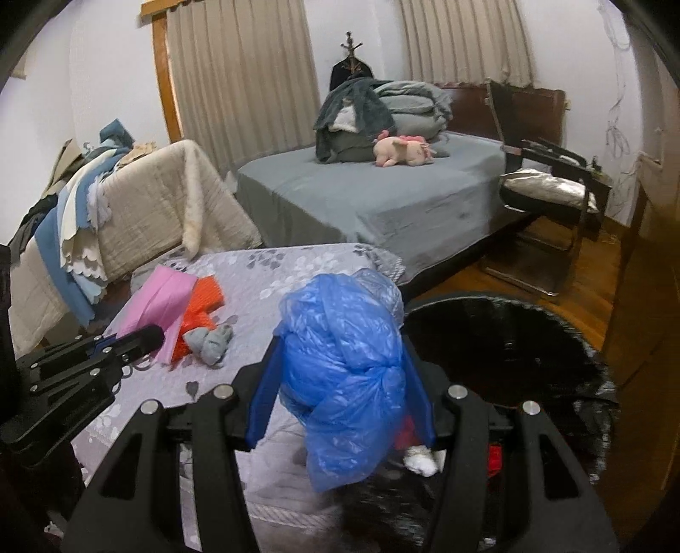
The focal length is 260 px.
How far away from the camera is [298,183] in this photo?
1.14m

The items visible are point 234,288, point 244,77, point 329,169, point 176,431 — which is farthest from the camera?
point 244,77

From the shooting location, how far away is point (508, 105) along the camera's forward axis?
834 mm

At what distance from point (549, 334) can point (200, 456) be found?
388mm

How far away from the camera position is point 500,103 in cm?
76.3

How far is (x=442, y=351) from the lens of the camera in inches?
13.43

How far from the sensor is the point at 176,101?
161.1 centimetres

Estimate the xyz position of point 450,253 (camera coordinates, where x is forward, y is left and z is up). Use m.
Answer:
(1.017, -0.456, 0.105)

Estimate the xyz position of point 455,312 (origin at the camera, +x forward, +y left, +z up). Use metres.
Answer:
(0.335, -0.159, -0.046)

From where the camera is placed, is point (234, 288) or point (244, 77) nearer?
point (234, 288)

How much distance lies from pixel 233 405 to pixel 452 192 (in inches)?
40.84

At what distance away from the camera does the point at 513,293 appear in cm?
100.0

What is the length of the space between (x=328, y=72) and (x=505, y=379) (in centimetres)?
312.5

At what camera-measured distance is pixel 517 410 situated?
62 millimetres

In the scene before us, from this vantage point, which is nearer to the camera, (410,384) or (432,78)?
(410,384)

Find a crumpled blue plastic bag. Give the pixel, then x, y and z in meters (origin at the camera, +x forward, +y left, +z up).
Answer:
(344, 366), at (0.099, -0.001, -0.035)

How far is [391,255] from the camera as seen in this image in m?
0.56

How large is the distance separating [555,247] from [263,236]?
1882 millimetres
